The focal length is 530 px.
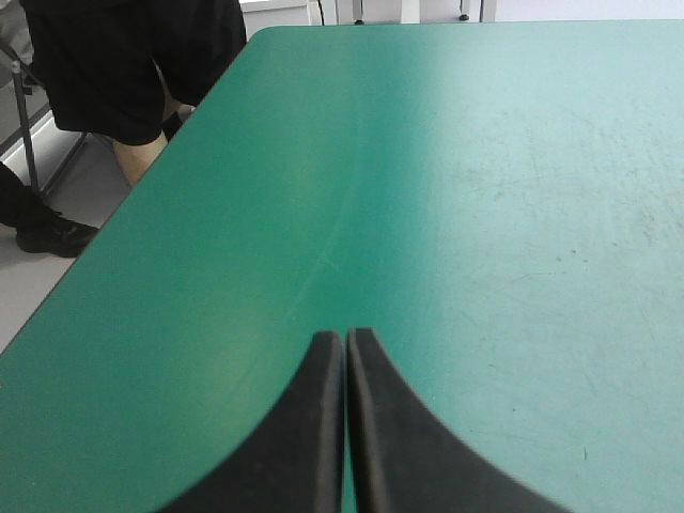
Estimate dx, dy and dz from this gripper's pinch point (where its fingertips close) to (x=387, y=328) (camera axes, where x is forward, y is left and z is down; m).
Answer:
(0.213, -0.030, 0.031)

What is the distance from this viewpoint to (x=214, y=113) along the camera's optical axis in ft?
1.856

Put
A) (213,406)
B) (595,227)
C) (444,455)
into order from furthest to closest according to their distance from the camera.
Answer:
(595,227) > (213,406) > (444,455)

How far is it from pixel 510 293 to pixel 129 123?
0.775 metres

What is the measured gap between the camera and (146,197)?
455 mm

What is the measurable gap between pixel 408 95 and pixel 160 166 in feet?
0.886

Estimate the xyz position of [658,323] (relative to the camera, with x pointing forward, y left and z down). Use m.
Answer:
(0.327, -0.196, 0.057)

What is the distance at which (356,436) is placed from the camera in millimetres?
90

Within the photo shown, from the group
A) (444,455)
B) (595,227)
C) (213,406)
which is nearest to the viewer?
(444,455)

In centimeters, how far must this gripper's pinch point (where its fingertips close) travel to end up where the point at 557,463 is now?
19.8

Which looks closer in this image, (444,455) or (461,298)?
(444,455)

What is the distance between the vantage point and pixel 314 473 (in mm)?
66

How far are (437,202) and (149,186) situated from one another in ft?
0.821

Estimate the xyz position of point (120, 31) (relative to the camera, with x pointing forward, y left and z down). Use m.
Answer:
(0.825, 0.336, -0.308)

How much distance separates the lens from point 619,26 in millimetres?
697

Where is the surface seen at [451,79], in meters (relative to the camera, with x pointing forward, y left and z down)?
(0.601, -0.129, -0.171)

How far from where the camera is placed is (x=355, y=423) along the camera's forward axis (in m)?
0.092

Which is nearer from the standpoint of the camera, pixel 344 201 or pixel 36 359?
pixel 36 359

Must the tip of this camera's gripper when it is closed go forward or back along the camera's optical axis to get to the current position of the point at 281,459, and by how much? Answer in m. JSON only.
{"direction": "back", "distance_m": 0.050}

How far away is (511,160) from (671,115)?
0.180 meters

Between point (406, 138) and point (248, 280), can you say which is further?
point (406, 138)

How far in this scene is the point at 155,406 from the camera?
0.981 feet

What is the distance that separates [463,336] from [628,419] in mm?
95

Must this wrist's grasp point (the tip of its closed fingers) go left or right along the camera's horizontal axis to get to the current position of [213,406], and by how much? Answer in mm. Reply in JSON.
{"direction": "left", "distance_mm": 71}

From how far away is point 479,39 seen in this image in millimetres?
686

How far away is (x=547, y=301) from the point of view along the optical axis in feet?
1.127

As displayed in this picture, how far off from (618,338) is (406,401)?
284 millimetres
